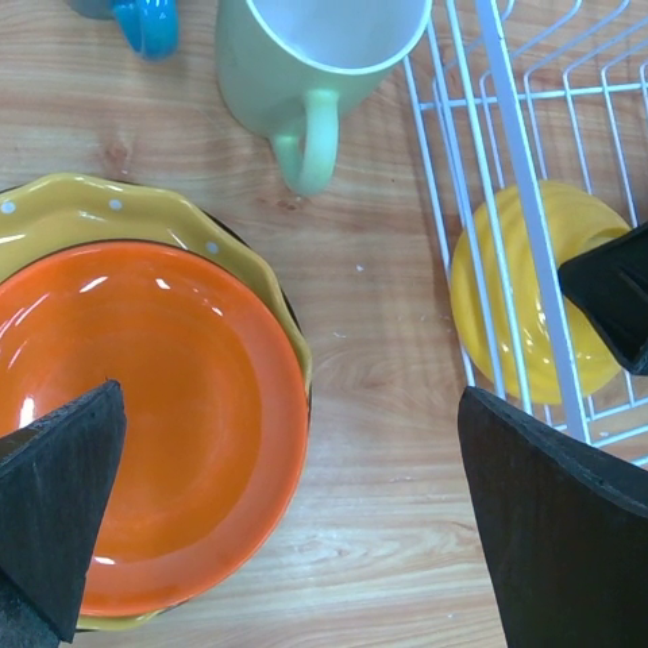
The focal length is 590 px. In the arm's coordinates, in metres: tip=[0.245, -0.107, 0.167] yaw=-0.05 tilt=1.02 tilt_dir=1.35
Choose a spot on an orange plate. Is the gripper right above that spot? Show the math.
Orange plate: at (124, 311)
Spot straight below the gripper: (220, 395)
Gap right in the image ≈ -0.043 m
Gap up in the image ≈ 0.035 m
Image right, in the arm's axes = (cos(yaw), sin(yaw)) = (cos(-0.05), sin(-0.05)) = (0.999, -0.050)
Image up, in the arm's axes = (-sin(yaw), cos(yaw)) = (0.050, 0.999)
Move = gap right * image right + gap up * image up = -0.043 * (0.999, -0.050) + 0.035 * (0.050, 0.999) = (-0.041, 0.037) m
Goal = tip + move = (0.245, -0.107) + (-0.041, 0.037) = (0.204, -0.070) m
Distance to move = sqrt((-0.041)^2 + 0.037^2) = 0.055 m
Lined up (within 0.02 m)? 0.055 >= 0.02, so no
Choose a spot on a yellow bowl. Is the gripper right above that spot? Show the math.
Yellow bowl: at (586, 223)
Spot straight below the gripper: (220, 395)
Gap right in the image ≈ 0.177 m
Gap up in the image ≈ 0.088 m
Image right, in the arm's axes = (cos(yaw), sin(yaw)) = (cos(-0.05), sin(-0.05)) = (0.999, -0.050)
Image up, in the arm's axes = (-sin(yaw), cos(yaw)) = (0.050, 0.999)
Move = gap right * image right + gap up * image up = 0.177 * (0.999, -0.050) + 0.088 * (0.050, 0.999) = (0.181, 0.079) m
Goal = tip + move = (0.245, -0.107) + (0.181, 0.079) = (0.426, -0.028) m
Distance to move = sqrt(0.181^2 + 0.079^2) = 0.197 m
Lined up (within 0.02 m)? 0.197 >= 0.02, so no
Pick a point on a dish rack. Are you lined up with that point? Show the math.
Dish rack: at (594, 95)
Spot straight below the gripper: (220, 395)
Gap right in the image ≈ 0.248 m
Gap up in the image ≈ 0.201 m
Image right, in the arm's axes = (cos(yaw), sin(yaw)) = (cos(-0.05), sin(-0.05)) = (0.999, -0.050)
Image up, in the arm's axes = (-sin(yaw), cos(yaw)) = (0.050, 0.999)
Move = gap right * image right + gap up * image up = 0.248 * (0.999, -0.050) + 0.201 * (0.050, 0.999) = (0.258, 0.188) m
Goal = tip + move = (0.245, -0.107) + (0.258, 0.188) = (0.503, 0.081) m
Distance to move = sqrt(0.258^2 + 0.188^2) = 0.319 m
Lined up (within 0.02 m)? 0.319 >= 0.02, so no
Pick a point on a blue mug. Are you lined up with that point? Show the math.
Blue mug: at (149, 46)
Spot straight below the gripper: (220, 395)
Gap right in the image ≈ -0.039 m
Gap up in the image ≈ 0.137 m
Image right, in the arm's axes = (cos(yaw), sin(yaw)) = (cos(-0.05), sin(-0.05)) = (0.999, -0.050)
Image up, in the arm's axes = (-sin(yaw), cos(yaw)) = (0.050, 0.999)
Move = gap right * image right + gap up * image up = -0.039 * (0.999, -0.050) + 0.137 * (0.050, 0.999) = (-0.032, 0.139) m
Goal = tip + move = (0.245, -0.107) + (-0.032, 0.139) = (0.213, 0.032) m
Distance to move = sqrt((-0.032)^2 + 0.139^2) = 0.143 m
Lined up (within 0.02 m)? 0.143 >= 0.02, so no
